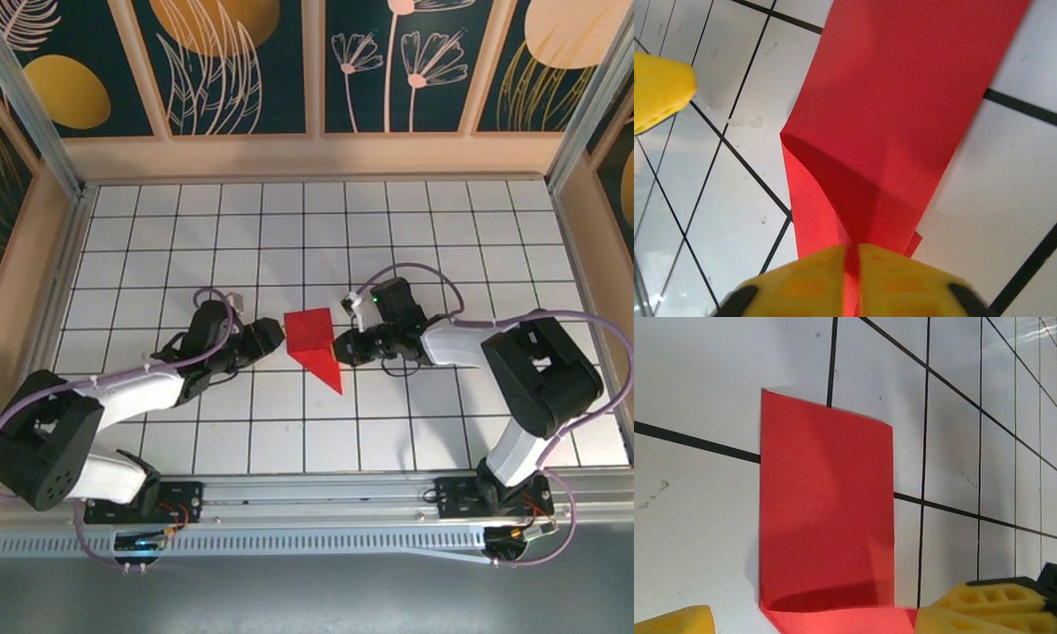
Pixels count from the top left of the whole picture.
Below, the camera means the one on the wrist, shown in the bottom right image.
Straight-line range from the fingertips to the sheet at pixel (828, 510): 9.4cm.
